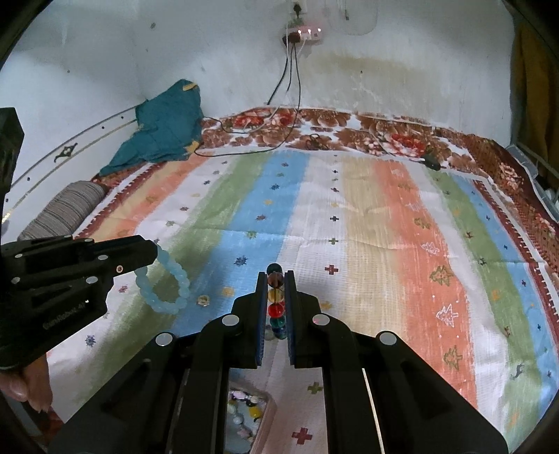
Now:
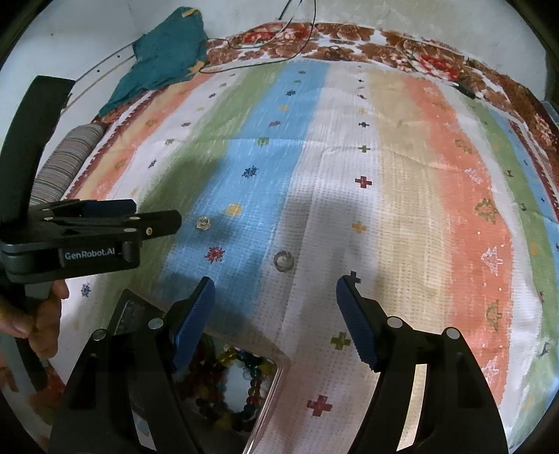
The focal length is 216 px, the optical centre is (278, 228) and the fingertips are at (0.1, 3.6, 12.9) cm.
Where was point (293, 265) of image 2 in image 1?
[276, 335]
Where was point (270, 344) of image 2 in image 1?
[260, 392]
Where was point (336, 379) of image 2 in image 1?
[313, 416]
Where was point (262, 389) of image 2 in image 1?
[254, 428]
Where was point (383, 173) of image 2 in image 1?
[347, 260]
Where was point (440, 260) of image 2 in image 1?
[396, 324]
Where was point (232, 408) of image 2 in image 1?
[229, 448]
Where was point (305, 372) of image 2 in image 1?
[288, 414]
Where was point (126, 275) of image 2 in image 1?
[132, 335]
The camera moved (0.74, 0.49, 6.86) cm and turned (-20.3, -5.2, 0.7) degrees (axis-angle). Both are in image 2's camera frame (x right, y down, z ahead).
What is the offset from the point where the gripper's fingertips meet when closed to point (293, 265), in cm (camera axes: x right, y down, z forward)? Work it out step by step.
Match in image 1: (276, 335)
Lens distortion: too large to triangulate
Depth by eye ≈ 20.2 cm
Right of the camera = (x - centre x) × depth / focal length = (293 - 278) × 20.2 / 216 = 1.4 cm
Down from the camera = (y - centre y) × depth / focal length = (265 - 228) × 20.2 / 216 = 3.5 cm
From the fingertips = (right, down, depth) - fingertips = (1.4, 3.5, 20.2) - (0.1, 3.6, 12.9) = (1.3, -0.1, 7.3) cm
Between the fingers? no
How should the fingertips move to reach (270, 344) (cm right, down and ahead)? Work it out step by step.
Match in image 1: (260, 392)
Lens distortion: too large to triangulate
Depth by eye ≈ 16.9 cm
Right of the camera ≈ -0.7 cm
Down from the camera ≈ 10.2 cm
From the fingertips = (right, down, depth) - fingertips = (-0.7, 10.2, 16.9) - (0.1, 3.6, 12.9) = (-0.8, 6.6, 4.0) cm
Between the fingers? no
